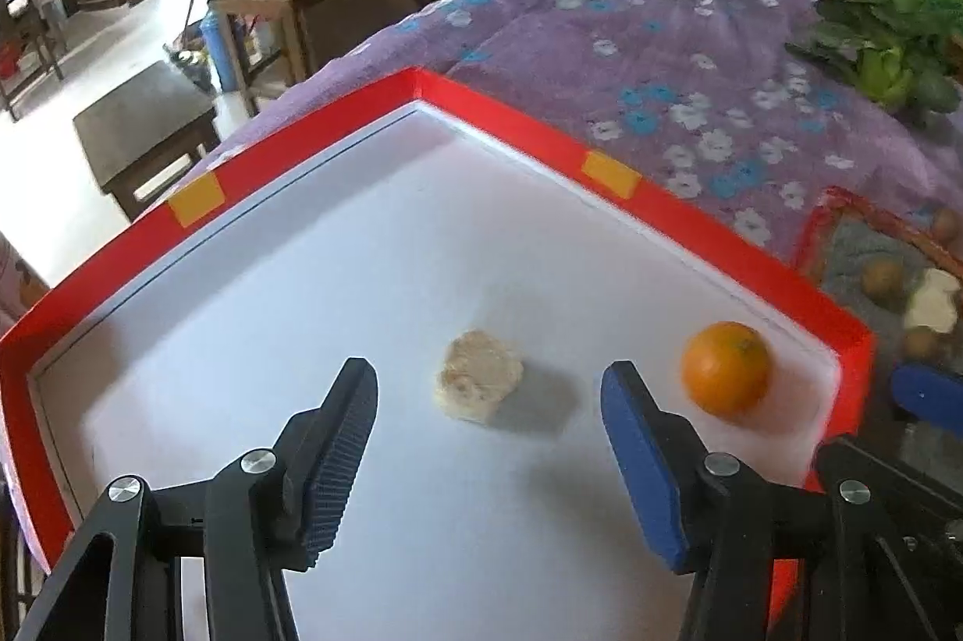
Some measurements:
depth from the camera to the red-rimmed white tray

19.4 cm

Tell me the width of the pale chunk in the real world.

2.3 cm

